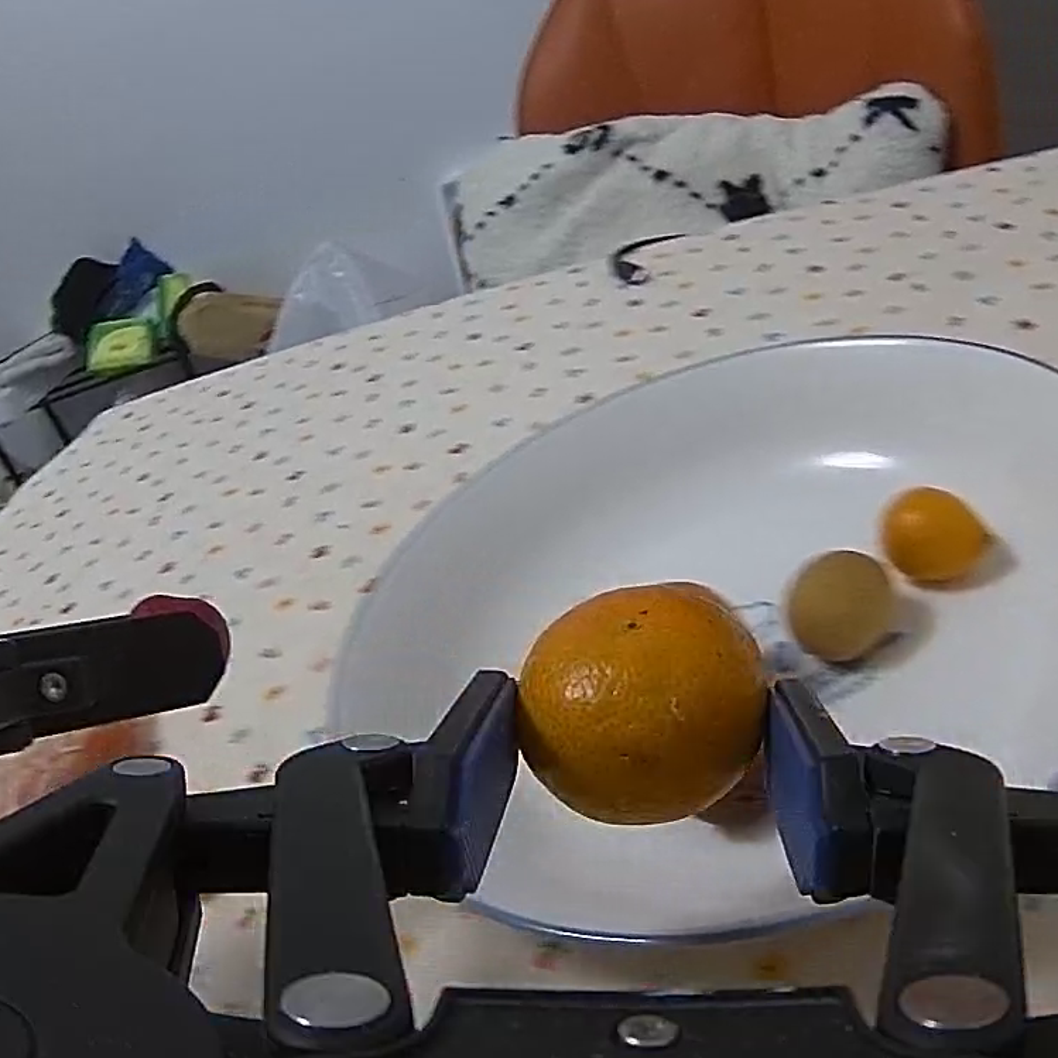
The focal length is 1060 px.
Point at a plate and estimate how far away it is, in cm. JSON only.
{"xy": [746, 464], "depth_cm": 32.0}
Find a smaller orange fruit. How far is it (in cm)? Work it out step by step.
Location: (935, 540)
Edges: (893, 498), (967, 573)
Span in pixels = sqrt((967 - 893)**2 + (573 - 498)**2) = 105 px
Actual span ~ 2.7 cm
Depth = focal length * actual span / span in pixels = 1060 * 2.7 / 105 = 27.3 cm
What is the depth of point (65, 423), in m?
2.084
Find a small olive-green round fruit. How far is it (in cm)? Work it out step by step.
Location: (841, 598)
Edges: (840, 550), (840, 663)
Span in pixels = 663 - 550 = 113 px
Actual span ~ 2.7 cm
Depth = focal length * actual span / span in pixels = 1060 * 2.7 / 113 = 25.3 cm
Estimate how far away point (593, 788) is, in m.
0.130
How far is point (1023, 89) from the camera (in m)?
1.632
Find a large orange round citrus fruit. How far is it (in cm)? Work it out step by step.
Location: (644, 694)
Edges: (520, 704), (763, 704)
Span in pixels = 763 - 520 = 243 px
Actual span ~ 3.2 cm
Depth = focal length * actual span / span in pixels = 1060 * 3.2 / 243 = 14.0 cm
